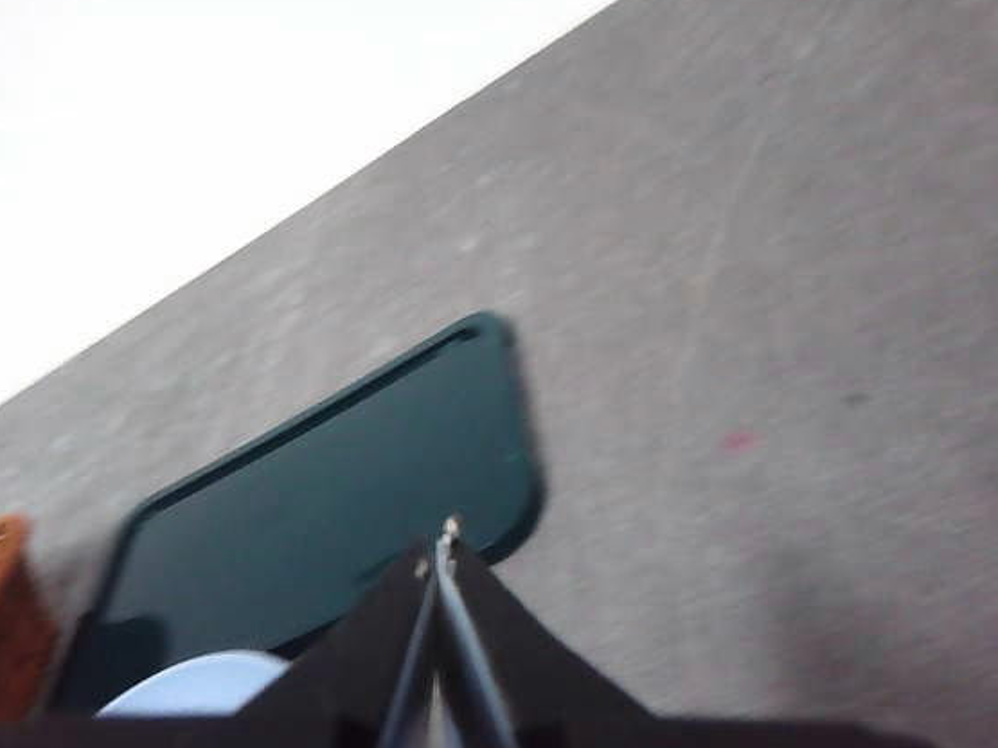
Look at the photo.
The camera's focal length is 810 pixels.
1. Tapping the blue plate seen at x=198, y=685 on its right edge sends it which way, away from the centre or toward the centre of the image?
Away from the centre.
2. If you read the photo like a line of English text, does the dark tray seen at x=333, y=495 come before or after the middle?
Before.
3. Does hugging the right side of the frame give less or more clearance from the dark tray seen at x=333, y=495 than hugging the left side?
More.
